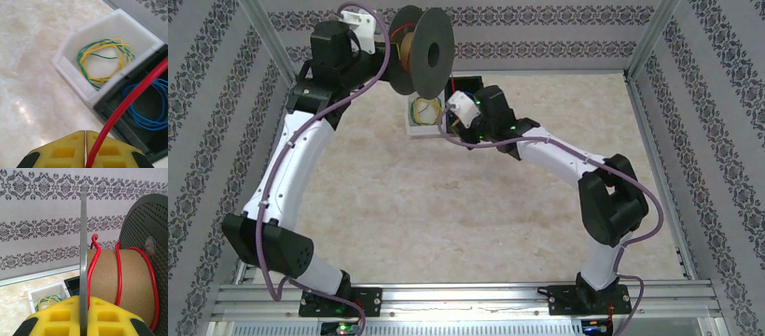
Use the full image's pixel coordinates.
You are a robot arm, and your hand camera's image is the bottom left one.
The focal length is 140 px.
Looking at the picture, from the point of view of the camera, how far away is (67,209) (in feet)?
1.437

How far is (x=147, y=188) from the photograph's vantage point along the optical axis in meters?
0.511

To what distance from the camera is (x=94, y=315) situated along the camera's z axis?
0.067 meters

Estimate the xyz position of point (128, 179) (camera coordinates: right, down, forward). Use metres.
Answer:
(0.145, -0.239, 0.450)

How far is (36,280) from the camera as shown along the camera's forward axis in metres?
0.542

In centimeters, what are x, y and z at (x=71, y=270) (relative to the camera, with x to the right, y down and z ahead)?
(-5.5, 8.5, 62.8)

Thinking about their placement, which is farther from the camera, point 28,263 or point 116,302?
point 28,263

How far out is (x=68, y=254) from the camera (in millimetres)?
591

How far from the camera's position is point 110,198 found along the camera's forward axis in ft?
1.566

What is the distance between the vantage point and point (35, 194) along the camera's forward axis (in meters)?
0.364

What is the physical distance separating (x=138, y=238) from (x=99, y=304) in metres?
0.088

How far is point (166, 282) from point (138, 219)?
7.0 cm

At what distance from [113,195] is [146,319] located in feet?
1.451

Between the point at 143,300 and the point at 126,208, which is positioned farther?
the point at 126,208

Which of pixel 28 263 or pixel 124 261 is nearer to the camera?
pixel 124 261

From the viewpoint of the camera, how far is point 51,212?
1.385 ft

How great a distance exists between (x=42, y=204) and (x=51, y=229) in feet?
0.312
